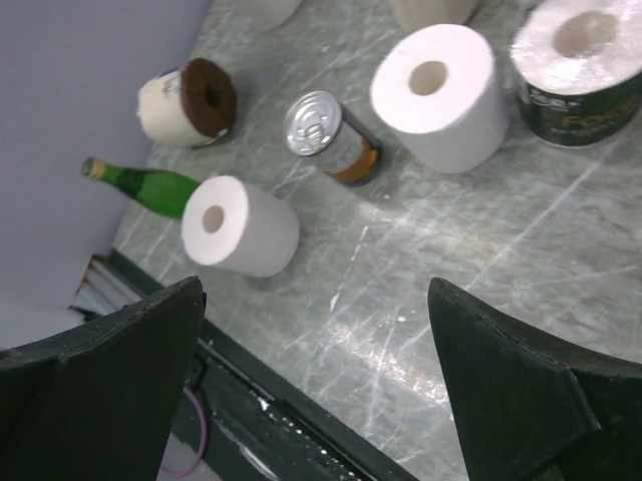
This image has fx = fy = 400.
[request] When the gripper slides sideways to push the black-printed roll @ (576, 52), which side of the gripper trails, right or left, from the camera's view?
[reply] left
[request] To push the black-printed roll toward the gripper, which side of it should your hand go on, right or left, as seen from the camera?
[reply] right
